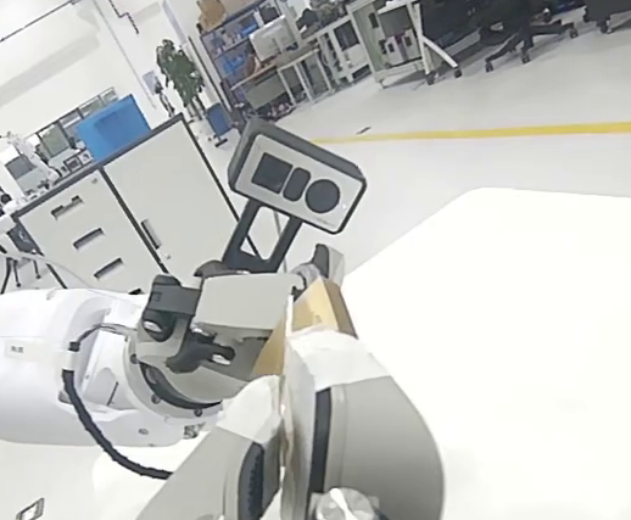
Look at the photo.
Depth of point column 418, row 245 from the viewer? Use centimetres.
72.2 cm.

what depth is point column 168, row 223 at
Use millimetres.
1905 mm.

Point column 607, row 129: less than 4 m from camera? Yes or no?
Yes.

